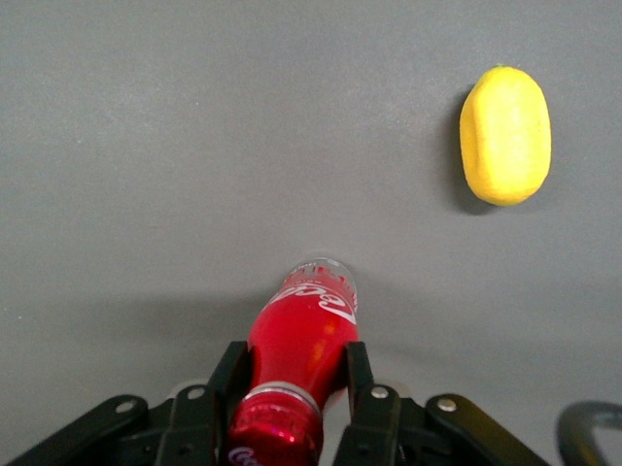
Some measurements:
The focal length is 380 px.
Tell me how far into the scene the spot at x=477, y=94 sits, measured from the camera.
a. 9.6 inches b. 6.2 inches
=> a.
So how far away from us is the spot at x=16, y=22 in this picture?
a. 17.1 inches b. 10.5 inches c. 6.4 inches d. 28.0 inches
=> b.
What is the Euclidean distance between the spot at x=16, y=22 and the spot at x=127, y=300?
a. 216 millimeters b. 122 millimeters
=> a.
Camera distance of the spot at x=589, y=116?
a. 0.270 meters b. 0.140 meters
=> a.
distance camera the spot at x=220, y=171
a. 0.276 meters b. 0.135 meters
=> a.
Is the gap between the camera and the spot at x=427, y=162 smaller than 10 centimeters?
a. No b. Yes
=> a.
